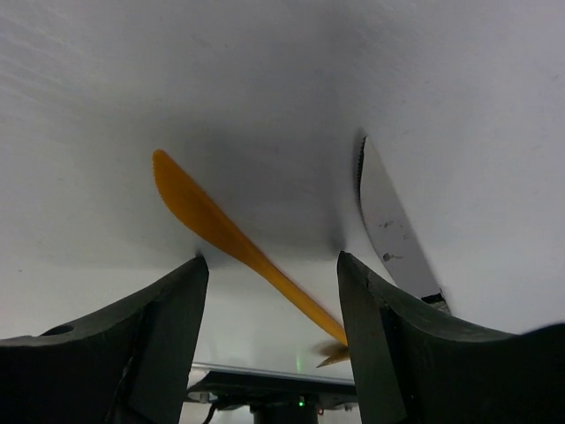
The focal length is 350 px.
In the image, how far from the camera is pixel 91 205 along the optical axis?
111mm

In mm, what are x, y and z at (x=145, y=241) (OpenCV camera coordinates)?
(-52, 10, 129)

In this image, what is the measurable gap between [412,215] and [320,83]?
0.227ft

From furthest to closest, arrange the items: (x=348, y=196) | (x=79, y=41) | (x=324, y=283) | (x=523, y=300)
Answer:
(x=523, y=300), (x=324, y=283), (x=348, y=196), (x=79, y=41)

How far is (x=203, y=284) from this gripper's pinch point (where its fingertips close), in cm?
3.0

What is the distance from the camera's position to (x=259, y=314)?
0.629ft

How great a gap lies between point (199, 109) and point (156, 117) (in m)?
0.01

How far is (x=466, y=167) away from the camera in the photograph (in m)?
0.11

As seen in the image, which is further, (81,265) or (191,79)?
(81,265)

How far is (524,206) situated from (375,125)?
0.08 meters

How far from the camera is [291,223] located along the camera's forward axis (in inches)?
5.05

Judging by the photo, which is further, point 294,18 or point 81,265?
point 81,265

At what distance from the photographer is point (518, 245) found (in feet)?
0.51

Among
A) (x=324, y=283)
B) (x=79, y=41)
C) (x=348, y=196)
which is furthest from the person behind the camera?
(x=324, y=283)

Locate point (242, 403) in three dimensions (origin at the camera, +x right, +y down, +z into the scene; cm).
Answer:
(-4.1, 18.4, 33.8)

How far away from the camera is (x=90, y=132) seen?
89mm

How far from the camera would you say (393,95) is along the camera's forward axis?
8.9cm

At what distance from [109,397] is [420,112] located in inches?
3.85

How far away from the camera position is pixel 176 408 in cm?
10.4

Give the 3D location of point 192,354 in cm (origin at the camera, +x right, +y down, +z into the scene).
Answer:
(-3.2, 4.9, 12.2)

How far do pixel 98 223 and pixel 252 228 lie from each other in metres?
0.05

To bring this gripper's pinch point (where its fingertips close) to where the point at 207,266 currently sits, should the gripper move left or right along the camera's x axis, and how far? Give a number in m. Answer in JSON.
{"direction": "left", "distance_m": 0.027}

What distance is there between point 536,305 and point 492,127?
0.18 m

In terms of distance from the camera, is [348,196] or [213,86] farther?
[348,196]

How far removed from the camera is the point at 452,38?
0.08 m

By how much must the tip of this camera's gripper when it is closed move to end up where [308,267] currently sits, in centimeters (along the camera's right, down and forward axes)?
(1.6, 0.4, 0.6)

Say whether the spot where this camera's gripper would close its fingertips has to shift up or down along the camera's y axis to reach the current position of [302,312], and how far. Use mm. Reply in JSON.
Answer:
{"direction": "down", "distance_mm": 36}
